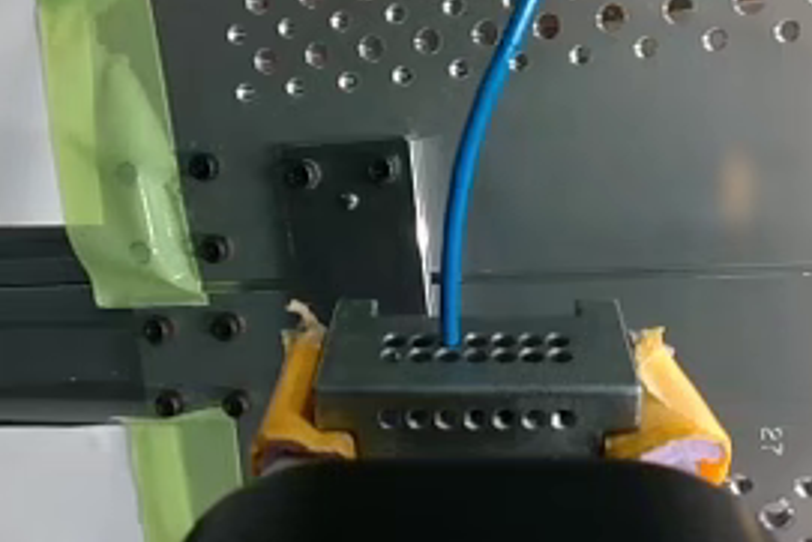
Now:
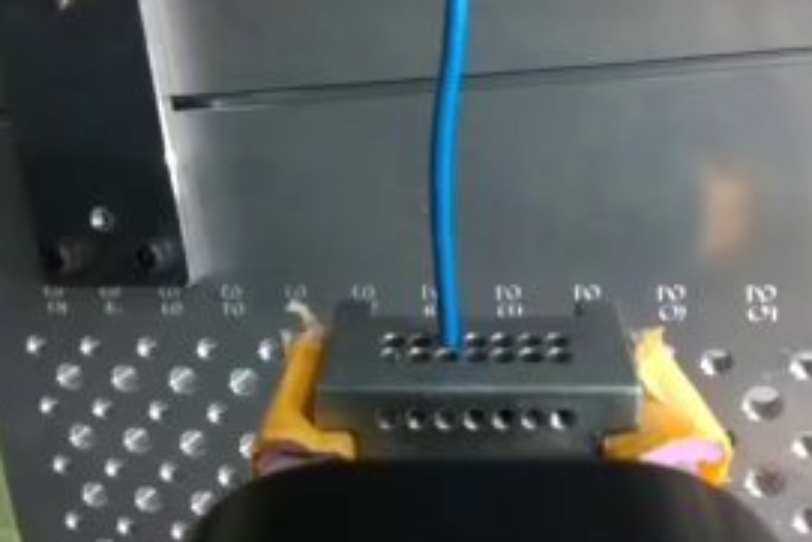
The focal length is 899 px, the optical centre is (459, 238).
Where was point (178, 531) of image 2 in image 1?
out of view
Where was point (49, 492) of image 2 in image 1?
out of view
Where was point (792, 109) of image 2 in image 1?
out of view
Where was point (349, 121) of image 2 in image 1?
[578, 296]
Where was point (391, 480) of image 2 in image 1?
on the gripper
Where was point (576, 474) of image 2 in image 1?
on the gripper
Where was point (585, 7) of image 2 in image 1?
[774, 219]
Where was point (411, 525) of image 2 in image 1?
on the gripper
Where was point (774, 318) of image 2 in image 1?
out of view
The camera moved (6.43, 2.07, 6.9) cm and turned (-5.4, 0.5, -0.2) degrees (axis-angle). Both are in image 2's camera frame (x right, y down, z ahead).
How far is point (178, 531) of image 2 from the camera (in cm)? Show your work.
In image 1: out of view, so can't triangulate
Depth ≈ 27.6 cm
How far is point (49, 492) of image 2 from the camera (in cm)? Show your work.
In image 1: out of view, so can't triangulate
Depth ≈ 29.0 cm
